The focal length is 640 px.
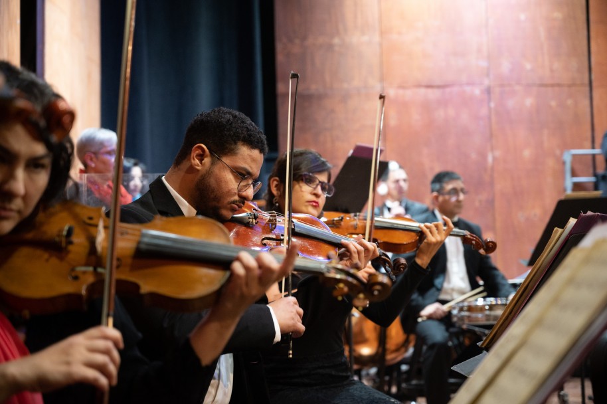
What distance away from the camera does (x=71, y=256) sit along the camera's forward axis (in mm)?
1163

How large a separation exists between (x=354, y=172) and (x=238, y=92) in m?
2.78

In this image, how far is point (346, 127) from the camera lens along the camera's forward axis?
20.0 feet

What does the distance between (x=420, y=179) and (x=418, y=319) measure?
224cm

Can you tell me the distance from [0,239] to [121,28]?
4514 mm

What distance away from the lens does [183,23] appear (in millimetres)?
5680

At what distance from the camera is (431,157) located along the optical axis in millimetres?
6160

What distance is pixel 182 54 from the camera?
224 inches

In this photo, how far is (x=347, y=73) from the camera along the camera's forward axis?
614 cm

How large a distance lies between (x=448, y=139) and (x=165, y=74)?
108 inches

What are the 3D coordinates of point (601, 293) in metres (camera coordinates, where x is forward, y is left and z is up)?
(0.87, -0.41, -0.12)

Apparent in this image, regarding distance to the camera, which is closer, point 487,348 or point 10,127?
point 10,127

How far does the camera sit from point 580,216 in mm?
1615

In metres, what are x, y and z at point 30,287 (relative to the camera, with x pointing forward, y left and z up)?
(1.12, 0.48, -0.15)

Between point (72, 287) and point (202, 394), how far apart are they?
450 millimetres

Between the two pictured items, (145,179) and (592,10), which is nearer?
(145,179)

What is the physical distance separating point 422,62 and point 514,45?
0.92 meters

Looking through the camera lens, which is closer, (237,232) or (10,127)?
(10,127)

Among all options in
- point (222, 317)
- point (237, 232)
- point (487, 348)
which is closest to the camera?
point (222, 317)

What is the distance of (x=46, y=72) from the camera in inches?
144

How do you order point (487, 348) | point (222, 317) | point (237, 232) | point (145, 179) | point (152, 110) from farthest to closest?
point (152, 110) → point (145, 179) → point (237, 232) → point (487, 348) → point (222, 317)

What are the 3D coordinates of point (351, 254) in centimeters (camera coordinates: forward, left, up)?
(218, -16, -18)

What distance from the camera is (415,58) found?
243 inches
